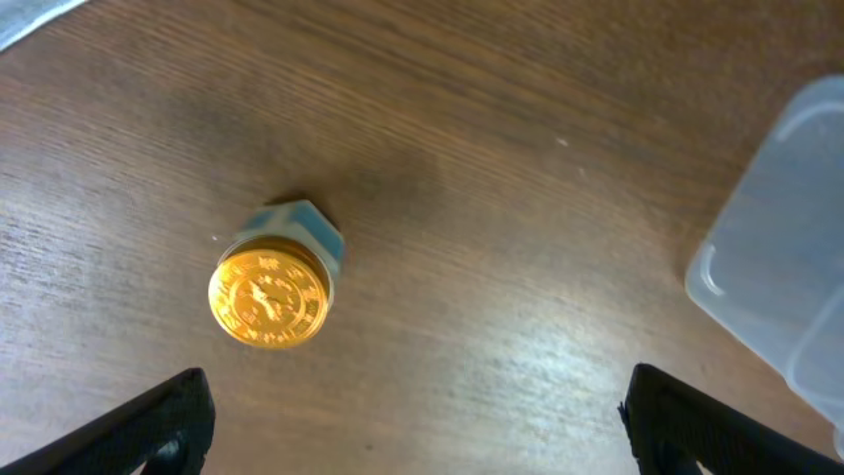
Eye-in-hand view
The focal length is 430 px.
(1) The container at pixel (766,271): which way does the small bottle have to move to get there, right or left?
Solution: right
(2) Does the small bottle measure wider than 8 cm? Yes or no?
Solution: no
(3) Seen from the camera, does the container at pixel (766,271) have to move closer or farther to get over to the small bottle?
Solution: closer
